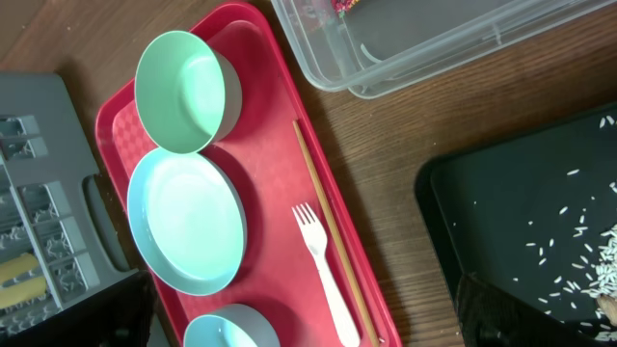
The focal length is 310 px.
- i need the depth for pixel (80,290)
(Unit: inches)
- about 15.6 in
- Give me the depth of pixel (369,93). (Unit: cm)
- about 27.3 cm
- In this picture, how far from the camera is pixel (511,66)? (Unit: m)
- about 0.231 m
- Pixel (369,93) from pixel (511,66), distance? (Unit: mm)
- about 107 mm
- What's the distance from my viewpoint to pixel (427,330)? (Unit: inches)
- about 11.4 in
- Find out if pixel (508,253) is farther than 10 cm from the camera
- yes
